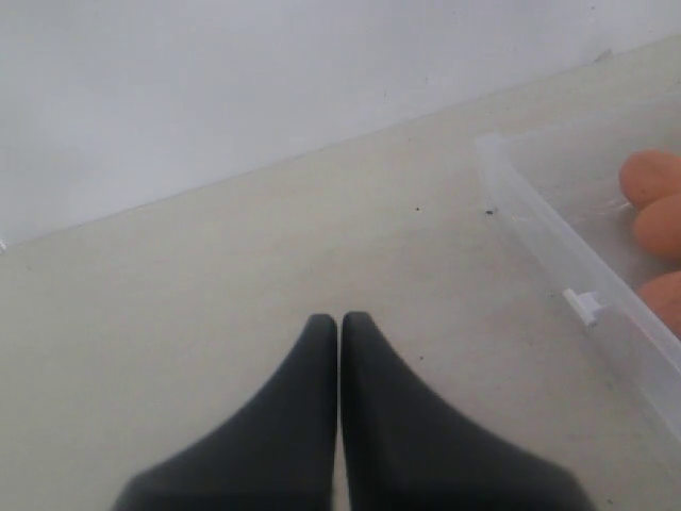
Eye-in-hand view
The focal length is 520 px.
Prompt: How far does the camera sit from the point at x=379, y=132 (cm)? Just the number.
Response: 65.7

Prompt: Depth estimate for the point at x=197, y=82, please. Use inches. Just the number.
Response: 23.1

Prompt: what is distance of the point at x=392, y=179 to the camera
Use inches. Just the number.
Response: 21.7

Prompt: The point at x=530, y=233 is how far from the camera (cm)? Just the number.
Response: 39.8

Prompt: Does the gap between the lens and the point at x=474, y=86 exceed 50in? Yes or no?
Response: No.

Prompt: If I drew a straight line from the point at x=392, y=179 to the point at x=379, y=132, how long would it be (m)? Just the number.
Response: 0.126

